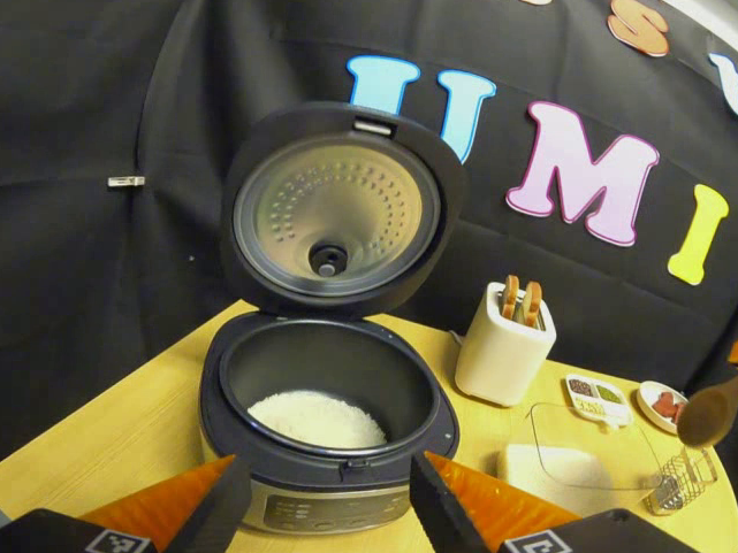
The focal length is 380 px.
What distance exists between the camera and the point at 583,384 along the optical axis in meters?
0.65

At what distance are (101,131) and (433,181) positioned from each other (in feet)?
2.57

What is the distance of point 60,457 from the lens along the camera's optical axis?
256mm

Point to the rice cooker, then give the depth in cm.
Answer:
(325, 448), 23.6 cm

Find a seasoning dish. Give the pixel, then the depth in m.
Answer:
[598, 397], 0.611 m

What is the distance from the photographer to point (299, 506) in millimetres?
222

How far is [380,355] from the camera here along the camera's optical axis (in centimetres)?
40.5

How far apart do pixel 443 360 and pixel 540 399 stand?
8.34 inches

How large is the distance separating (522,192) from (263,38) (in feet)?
2.43

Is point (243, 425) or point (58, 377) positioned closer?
point (243, 425)

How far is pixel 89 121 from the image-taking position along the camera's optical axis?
1.898 feet

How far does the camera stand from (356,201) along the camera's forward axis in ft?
1.17

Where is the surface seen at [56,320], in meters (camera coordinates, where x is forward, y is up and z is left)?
(0.631, -0.107, 0.727)

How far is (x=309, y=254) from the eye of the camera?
0.39m

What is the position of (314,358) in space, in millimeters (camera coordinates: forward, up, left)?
(416, -108, 62)

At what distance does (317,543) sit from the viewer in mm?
269

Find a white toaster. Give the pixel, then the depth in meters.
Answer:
(503, 347), 0.530 meters

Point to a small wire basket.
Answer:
(679, 483)

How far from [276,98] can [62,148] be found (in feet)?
1.67

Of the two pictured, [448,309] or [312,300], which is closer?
[312,300]

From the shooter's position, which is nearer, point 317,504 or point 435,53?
point 317,504
